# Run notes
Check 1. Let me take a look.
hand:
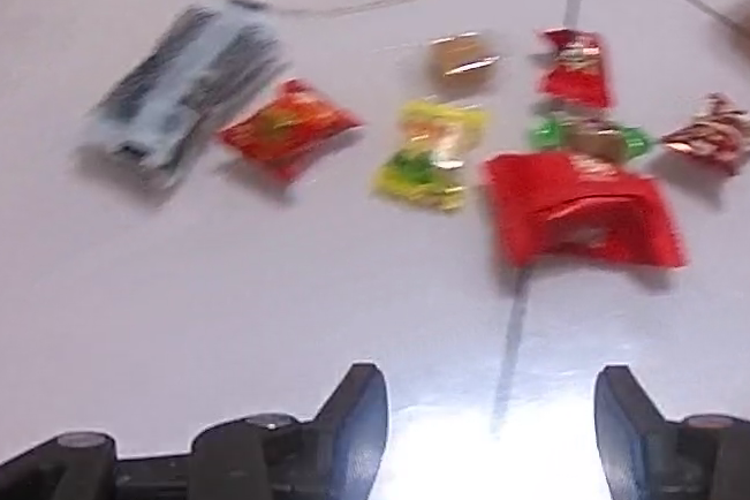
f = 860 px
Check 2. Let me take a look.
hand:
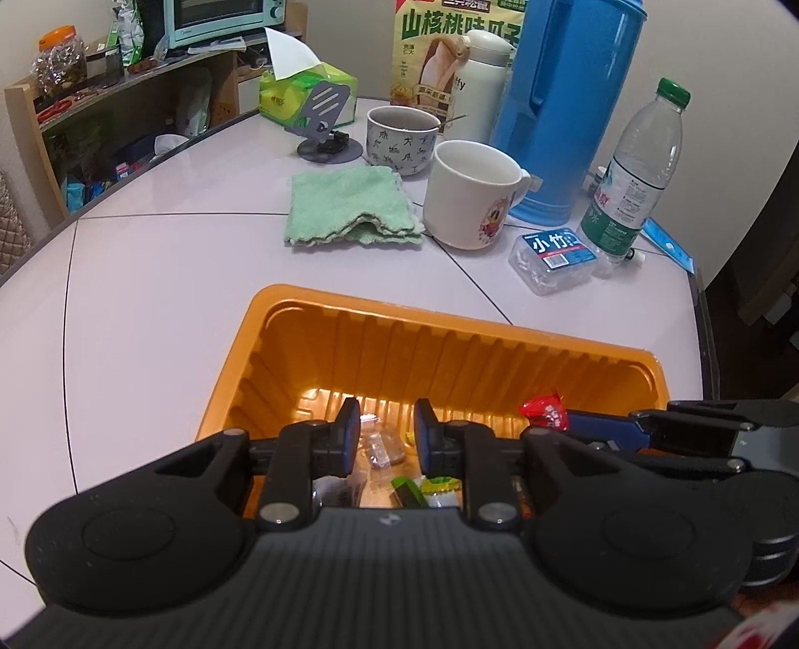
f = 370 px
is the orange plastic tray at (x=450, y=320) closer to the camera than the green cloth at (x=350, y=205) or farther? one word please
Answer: closer
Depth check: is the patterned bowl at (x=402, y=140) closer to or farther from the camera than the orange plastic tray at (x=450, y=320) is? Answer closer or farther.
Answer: farther
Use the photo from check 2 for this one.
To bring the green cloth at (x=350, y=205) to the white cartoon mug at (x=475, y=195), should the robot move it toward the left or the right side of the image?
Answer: right
